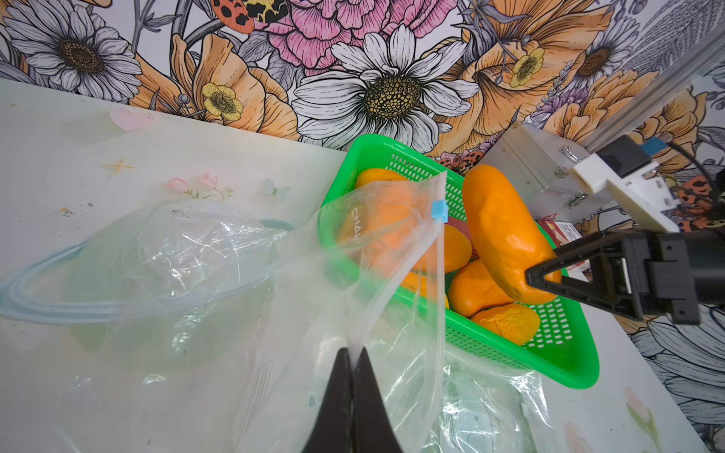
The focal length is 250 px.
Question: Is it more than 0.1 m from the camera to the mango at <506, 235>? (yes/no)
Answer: Yes

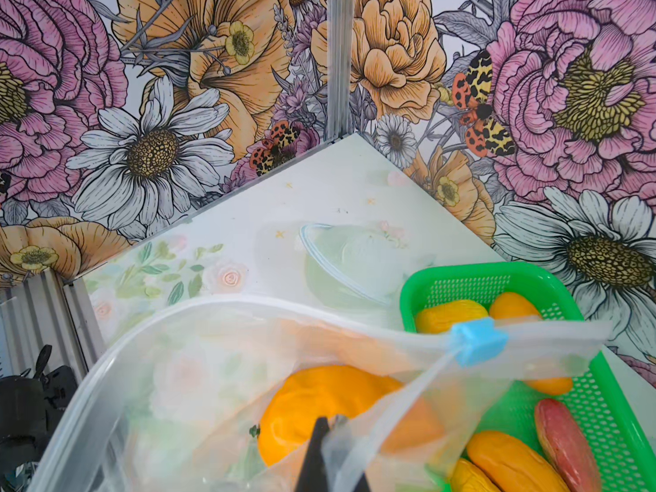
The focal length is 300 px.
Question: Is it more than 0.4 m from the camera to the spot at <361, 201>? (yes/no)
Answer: Yes

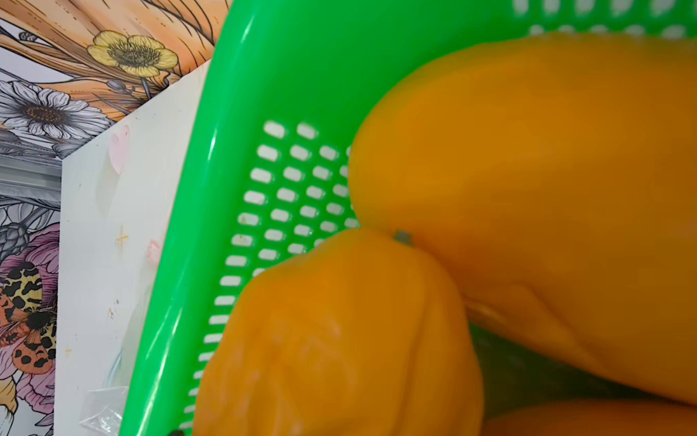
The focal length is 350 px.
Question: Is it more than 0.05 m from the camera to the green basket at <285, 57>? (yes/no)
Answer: Yes

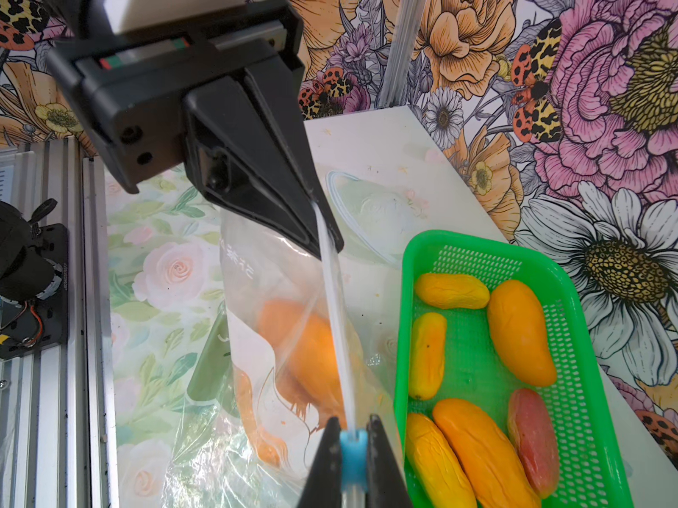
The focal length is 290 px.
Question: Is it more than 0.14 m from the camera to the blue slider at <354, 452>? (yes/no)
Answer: No

